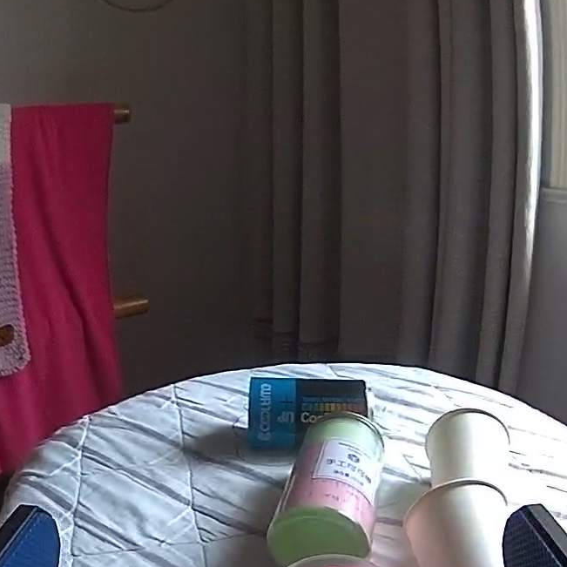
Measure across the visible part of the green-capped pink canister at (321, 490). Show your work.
Actual size: about 6.0 cm
Opposite edges: (286, 485), (375, 498)
Size in pixels = sqrt((375 - 286)^2 + (498 - 485)^2) = 90 px
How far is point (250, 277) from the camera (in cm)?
163.8
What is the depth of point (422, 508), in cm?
32.4
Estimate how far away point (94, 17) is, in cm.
122.3
